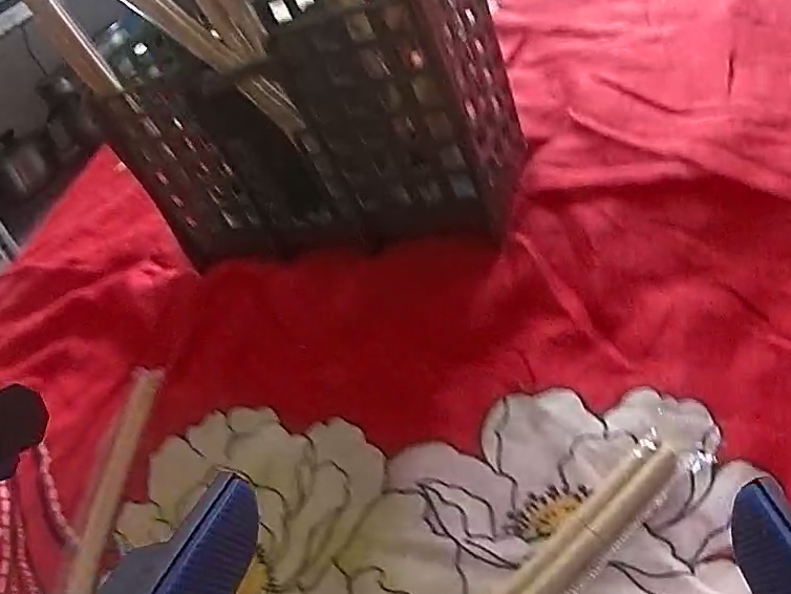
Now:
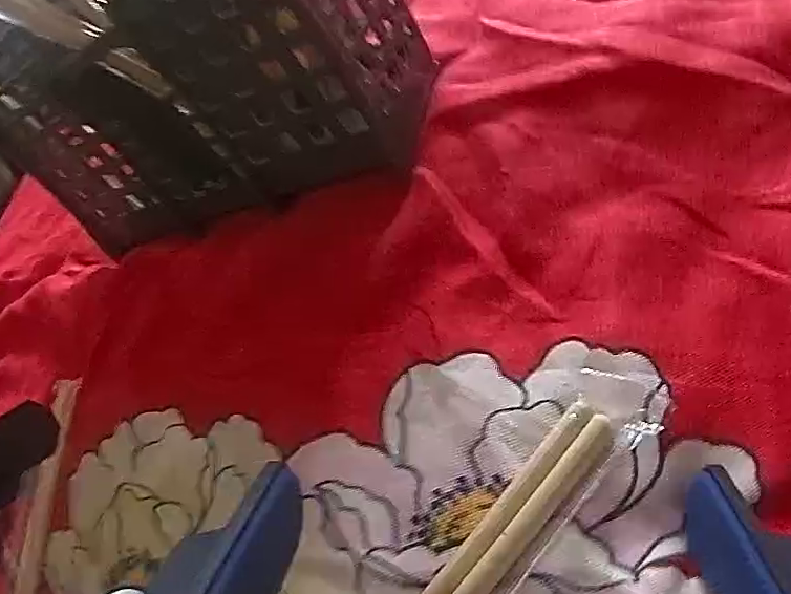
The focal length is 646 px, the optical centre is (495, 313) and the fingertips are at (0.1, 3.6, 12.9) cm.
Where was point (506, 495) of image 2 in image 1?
[588, 503]
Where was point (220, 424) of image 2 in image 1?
[320, 425]
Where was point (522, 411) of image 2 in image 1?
[603, 438]
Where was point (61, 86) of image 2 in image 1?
[193, 99]
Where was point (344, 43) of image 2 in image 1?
[469, 118]
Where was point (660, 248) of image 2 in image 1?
[718, 325]
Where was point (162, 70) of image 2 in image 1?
[300, 107]
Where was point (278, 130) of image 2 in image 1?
[393, 182]
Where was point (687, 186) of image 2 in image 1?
[742, 280]
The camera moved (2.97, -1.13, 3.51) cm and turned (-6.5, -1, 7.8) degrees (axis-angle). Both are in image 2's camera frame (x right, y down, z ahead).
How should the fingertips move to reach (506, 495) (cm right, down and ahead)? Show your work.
Match in image 1: (588, 503)
Lens distortion: small
Corrected for the turn = (588, 503) rotated by (6.5, 1, -7.8) degrees = (617, 412)
Disparity in x = 617 - 506 = 111 px
Pixels from centre = 617 - 495 = 122 px
Depth = (focal length * move right - pixels from centre * move ahead) / disparity = (646 * 2.97 - 122 * 3.51) / 111 = (1918.62 - 428.22) / 111 = 1490.4 / 111 = 13.4 cm
Right of the camera = (x - centre x) * depth / focal length = (506 - 495) * 13.4 / 646 = 0.2 cm
Down from the camera = (y - centre y) * depth / focal length = (495 - 313) * 13.4 / 646 = 3.8 cm
From the fingertips = (right, down, depth) - fingertips = (0.2, 3.8, 13.4) - (0.1, 3.6, 12.9) = (0.1, 0.2, 0.5) cm
Would closing now pinch that exact spot? yes
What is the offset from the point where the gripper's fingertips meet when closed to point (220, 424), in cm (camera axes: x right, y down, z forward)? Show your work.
Match in image 1: (320, 425)
Lens distortion: too large to triangulate
Estimated depth ~ 17.2 cm
Right of the camera ~ -7.9 cm
Down from the camera ~ 3.2 cm
From the fingertips = (right, down, depth) - fingertips = (-7.9, 3.2, 17.2) - (0.1, 3.6, 12.9) = (-8.0, -0.4, 4.3) cm
Would closing now pinch that exact spot? no
